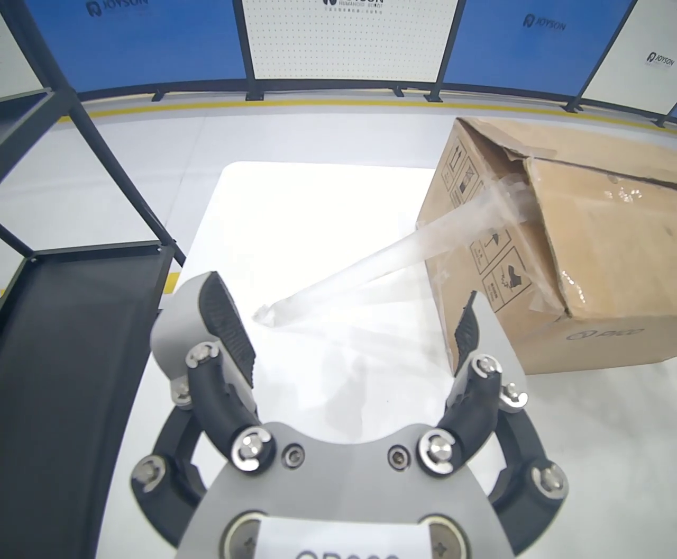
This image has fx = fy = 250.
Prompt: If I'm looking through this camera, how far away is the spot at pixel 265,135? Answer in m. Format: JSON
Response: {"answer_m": 1.60}

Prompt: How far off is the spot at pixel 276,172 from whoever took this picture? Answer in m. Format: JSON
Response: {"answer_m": 0.45}

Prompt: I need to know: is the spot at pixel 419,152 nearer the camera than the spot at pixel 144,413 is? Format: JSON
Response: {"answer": false}

